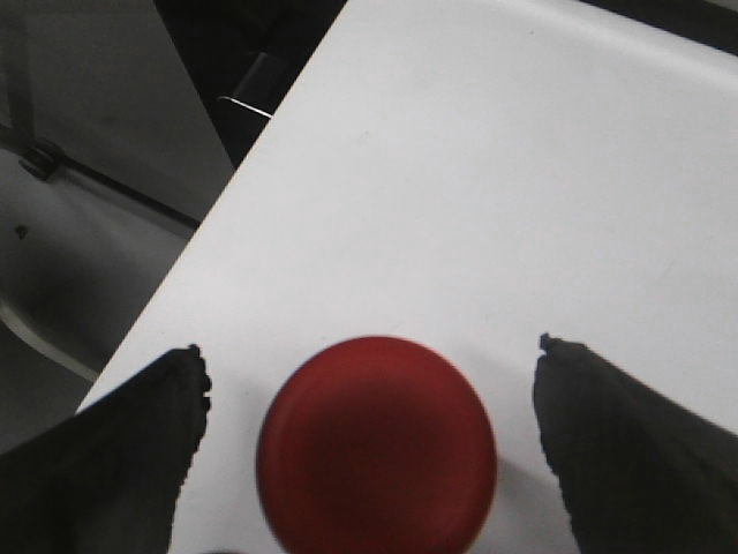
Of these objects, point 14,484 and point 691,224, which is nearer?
point 14,484

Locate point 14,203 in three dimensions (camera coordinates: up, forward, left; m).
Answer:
(0.086, 0.993, 0.615)

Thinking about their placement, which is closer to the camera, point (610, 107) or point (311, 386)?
point (311, 386)

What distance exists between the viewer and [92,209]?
0.984 meters

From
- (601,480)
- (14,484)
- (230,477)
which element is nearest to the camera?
(14,484)

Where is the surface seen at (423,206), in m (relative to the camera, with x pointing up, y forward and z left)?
(0.016, 0.191, -0.018)

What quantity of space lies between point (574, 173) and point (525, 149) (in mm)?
19

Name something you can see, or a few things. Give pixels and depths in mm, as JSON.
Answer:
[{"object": "white tabletop", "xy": [484, 208], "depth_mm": 190}, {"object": "red round cap", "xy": [377, 443], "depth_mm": 92}]

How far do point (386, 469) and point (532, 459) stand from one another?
0.087m

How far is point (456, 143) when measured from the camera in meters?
0.200

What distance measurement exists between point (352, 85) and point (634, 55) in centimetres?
10.5

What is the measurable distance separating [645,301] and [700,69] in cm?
9.5

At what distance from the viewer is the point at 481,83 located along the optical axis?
209 mm

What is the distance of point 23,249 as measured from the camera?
0.960 metres

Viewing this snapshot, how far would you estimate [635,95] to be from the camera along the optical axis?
0.206 m

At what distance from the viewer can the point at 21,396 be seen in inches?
34.73

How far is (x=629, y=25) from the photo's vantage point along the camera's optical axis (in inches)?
8.59

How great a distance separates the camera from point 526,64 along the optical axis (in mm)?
212
